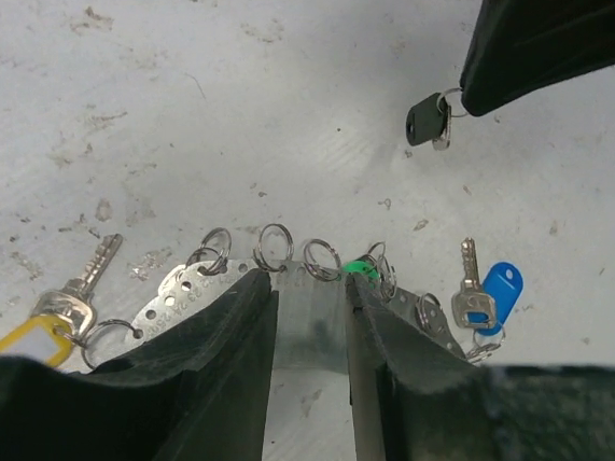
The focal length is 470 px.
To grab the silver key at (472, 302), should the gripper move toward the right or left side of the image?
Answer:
right
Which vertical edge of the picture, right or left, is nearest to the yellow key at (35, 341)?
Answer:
left
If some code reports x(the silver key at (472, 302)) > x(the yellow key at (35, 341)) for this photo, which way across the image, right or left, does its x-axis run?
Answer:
right
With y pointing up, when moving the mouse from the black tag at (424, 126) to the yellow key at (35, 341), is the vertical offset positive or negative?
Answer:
negative
